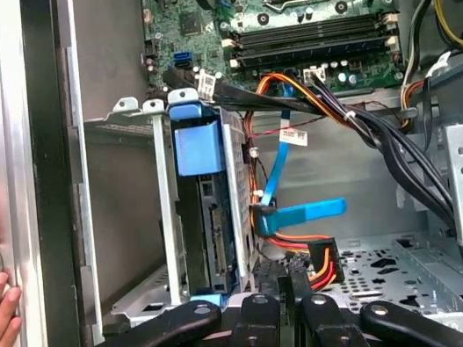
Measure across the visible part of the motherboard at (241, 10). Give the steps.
Real size: about 24.2 cm
Endpoints: (143, 10), (396, 10)
Size in the image = 396 - 143 = 253 px
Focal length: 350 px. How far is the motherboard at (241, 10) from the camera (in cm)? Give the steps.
Depth = focal length * real size / size in the image = 350 * 24.2 / 253 = 33.5 cm
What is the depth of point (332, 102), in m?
0.272
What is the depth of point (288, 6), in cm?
33.4
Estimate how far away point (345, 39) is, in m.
0.325
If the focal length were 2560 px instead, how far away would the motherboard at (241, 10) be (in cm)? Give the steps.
Depth = focal length * real size / size in the image = 2560 * 24.2 / 253 = 244.9 cm
